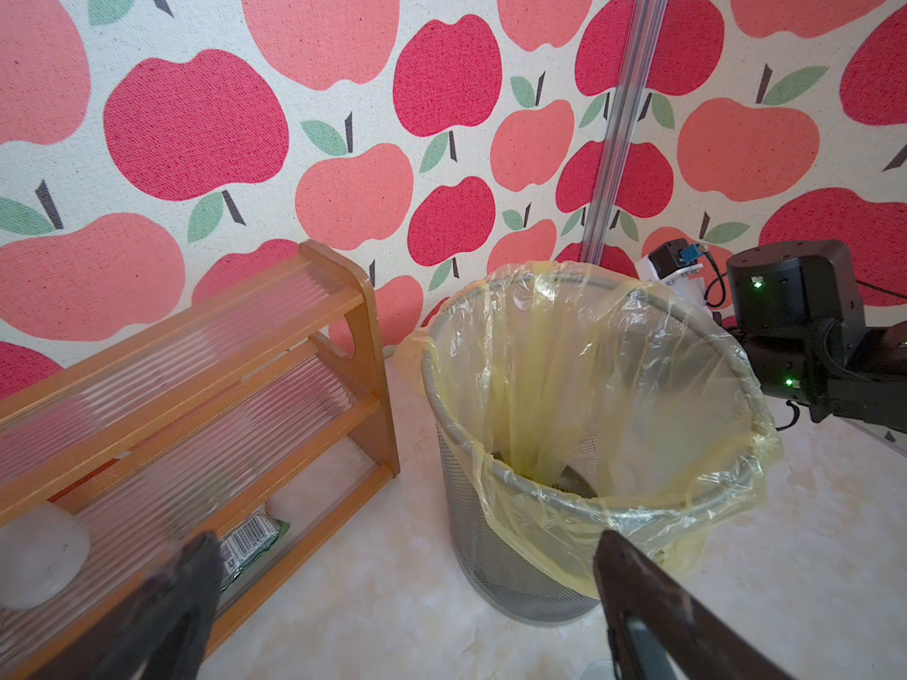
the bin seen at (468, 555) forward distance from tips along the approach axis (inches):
7.6
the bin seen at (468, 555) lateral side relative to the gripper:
right
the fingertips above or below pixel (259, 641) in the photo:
above
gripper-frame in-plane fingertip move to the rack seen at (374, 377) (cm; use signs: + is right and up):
[-3.7, -13.2]
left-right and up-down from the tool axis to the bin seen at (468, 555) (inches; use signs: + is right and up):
[2.4, -11.2]
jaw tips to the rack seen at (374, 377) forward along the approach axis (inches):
10.8
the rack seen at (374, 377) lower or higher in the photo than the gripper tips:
higher
